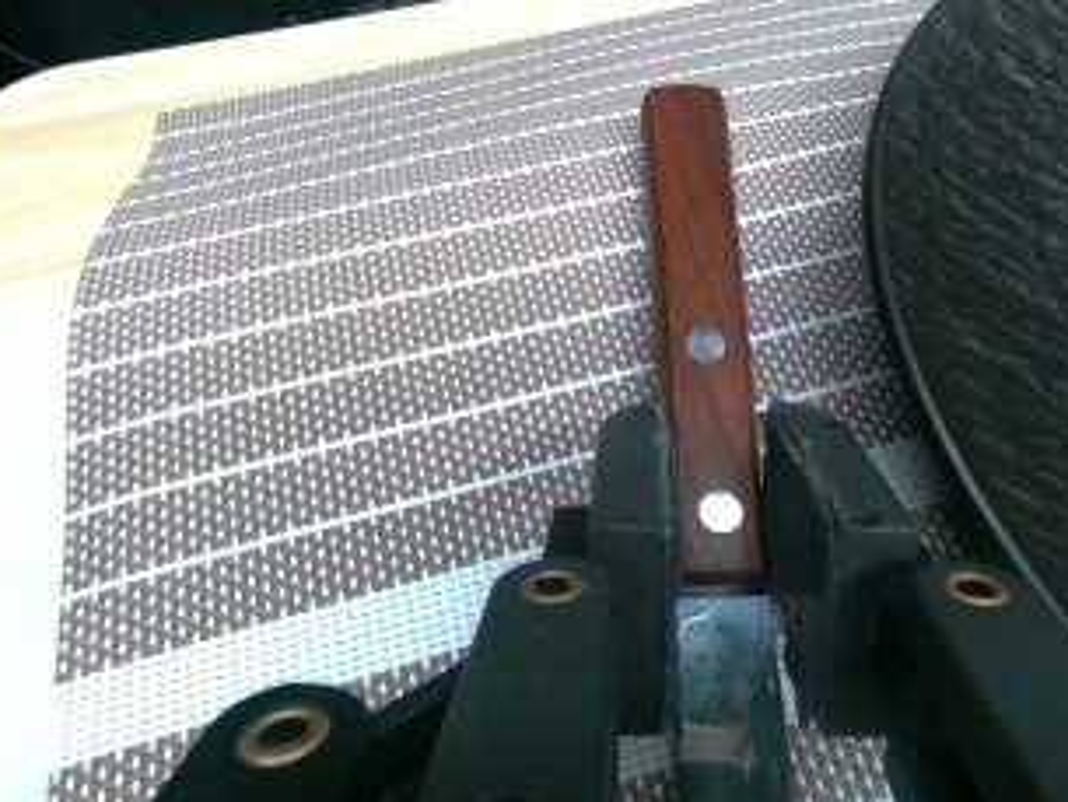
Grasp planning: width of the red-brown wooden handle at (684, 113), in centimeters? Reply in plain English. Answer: The physical width of the red-brown wooden handle at (684, 113) comes out to 1.1 cm.
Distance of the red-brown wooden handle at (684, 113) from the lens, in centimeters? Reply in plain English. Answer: In camera coordinates, the red-brown wooden handle at (684, 113) has a depth of 12.3 cm.
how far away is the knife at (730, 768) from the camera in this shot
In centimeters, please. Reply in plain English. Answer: In this image, the depth of the knife at (730, 768) is roughly 8.1 cm.
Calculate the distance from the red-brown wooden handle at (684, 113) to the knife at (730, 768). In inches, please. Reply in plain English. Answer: The real-world distance between the red-brown wooden handle at (684, 113) and the knife at (730, 768) is approximately 3.8 in.
